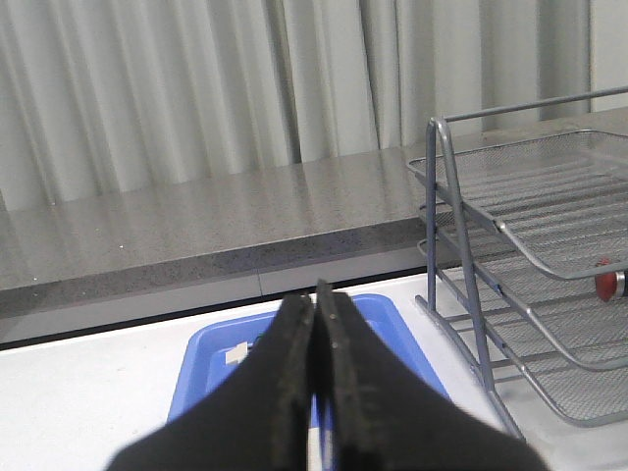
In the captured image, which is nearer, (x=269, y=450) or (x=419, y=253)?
(x=269, y=450)

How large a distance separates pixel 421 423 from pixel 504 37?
1392mm

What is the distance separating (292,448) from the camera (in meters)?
0.072

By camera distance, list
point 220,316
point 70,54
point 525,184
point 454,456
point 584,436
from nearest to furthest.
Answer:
point 454,456 → point 584,436 → point 525,184 → point 220,316 → point 70,54

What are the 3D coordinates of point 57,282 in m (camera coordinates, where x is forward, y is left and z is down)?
(0.701, 0.372, 0.099)

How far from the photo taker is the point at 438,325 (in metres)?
0.599

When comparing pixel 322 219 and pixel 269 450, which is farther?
pixel 322 219

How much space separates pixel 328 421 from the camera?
9.5 centimetres

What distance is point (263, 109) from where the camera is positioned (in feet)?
4.218

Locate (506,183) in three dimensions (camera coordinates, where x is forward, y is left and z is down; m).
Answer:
(0.604, -0.240, -0.038)

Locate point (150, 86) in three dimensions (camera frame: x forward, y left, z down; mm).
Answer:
(1218, 414, -320)

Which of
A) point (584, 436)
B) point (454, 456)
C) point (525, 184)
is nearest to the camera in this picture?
point (454, 456)

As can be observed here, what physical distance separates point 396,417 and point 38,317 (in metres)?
0.784

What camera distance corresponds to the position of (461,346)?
1.724 feet

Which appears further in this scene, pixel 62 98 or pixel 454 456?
pixel 62 98

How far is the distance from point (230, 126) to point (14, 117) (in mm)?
533

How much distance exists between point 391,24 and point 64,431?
1.108 metres

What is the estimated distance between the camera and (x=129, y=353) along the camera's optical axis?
65.8cm

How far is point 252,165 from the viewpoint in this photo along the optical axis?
133.7cm

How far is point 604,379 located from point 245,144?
102.8cm

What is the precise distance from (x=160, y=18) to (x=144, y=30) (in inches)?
1.94

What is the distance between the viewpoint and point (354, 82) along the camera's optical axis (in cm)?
126.0

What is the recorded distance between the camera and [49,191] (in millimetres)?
1280
